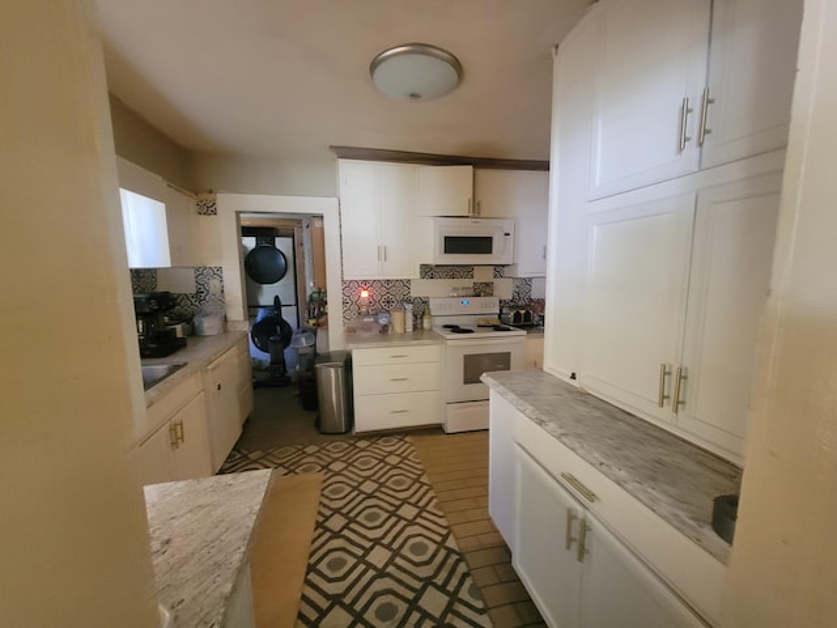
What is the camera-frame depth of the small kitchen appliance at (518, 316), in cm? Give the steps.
Edge pixels: (499, 316), (538, 317)
Actual span across the view ≈ 40.9 cm
Apparent span = √((538 - 499)² + (317 - 316)²) = 39 px
Focal length ≈ 340 px
Depth = focal length · actual span / apparent span = 340 · 40.9 / 39 = 356.6 cm
